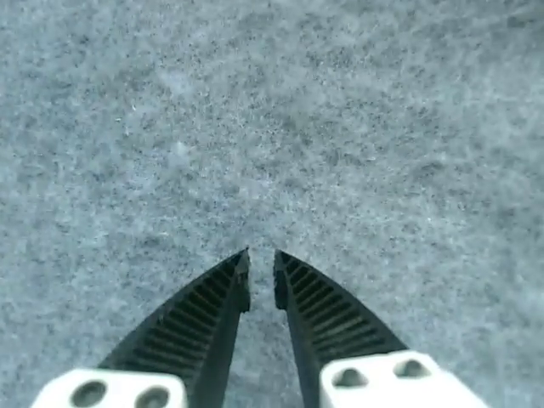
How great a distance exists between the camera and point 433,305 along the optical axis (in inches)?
5.00

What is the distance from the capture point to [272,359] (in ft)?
0.43

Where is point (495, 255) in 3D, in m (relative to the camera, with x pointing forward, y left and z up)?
(0.127, -0.074, -0.017)

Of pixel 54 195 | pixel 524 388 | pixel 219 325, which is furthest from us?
pixel 54 195

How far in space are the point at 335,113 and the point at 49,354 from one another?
0.13 meters

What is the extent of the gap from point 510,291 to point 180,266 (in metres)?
0.11

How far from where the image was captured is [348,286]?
131 millimetres

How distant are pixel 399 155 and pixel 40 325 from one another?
0.14 m

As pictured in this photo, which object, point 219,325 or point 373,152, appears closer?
point 219,325

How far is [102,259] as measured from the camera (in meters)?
0.14

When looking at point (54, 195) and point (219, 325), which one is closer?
point (219, 325)

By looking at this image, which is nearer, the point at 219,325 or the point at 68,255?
the point at 219,325

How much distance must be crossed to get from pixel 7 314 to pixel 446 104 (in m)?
0.17

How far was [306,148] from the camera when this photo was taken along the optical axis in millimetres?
136

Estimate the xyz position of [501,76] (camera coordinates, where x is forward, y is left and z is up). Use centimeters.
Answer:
(12.8, -7.6, 4.3)

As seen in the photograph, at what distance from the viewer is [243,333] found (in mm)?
133

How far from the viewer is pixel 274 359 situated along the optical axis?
0.430 ft

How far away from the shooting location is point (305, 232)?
0.437 ft

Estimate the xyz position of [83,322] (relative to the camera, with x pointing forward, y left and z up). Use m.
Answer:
(0.138, 0.068, -0.042)

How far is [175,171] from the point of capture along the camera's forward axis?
5.49 inches

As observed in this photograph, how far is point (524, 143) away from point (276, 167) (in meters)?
0.08

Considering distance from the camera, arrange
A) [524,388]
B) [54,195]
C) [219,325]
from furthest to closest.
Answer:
[54,195], [524,388], [219,325]
